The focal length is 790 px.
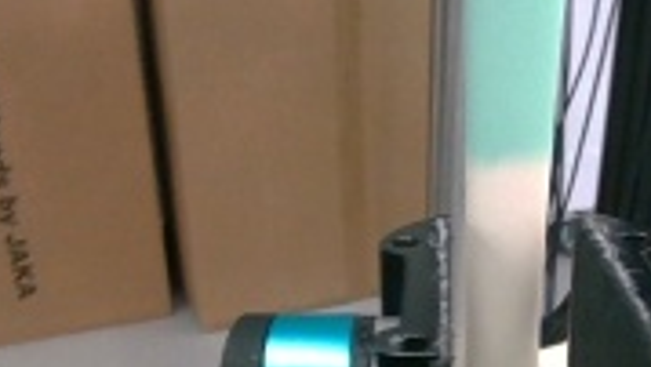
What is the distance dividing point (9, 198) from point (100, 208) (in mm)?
173

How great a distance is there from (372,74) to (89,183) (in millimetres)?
644

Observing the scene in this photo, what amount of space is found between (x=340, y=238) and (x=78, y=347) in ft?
2.060

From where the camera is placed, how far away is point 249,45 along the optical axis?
166.5 centimetres

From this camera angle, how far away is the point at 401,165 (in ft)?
6.140

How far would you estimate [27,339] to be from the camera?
1811 millimetres

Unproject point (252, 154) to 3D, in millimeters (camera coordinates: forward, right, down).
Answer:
(1738, -148, -59)

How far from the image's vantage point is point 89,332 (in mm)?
1851

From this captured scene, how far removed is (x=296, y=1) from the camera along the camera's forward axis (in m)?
1.676

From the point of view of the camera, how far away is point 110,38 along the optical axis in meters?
1.657

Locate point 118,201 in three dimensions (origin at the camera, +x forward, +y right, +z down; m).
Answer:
(1.772, -0.435, 0.043)

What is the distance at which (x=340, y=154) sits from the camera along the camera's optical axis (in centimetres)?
180.9

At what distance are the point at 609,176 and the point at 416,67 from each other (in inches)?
24.71

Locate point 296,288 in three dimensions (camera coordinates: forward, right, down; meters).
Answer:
(1.885, -0.063, 0.251)

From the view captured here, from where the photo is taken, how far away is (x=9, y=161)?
5.486ft

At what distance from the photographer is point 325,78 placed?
68.59 inches

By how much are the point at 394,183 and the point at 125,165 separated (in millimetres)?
597
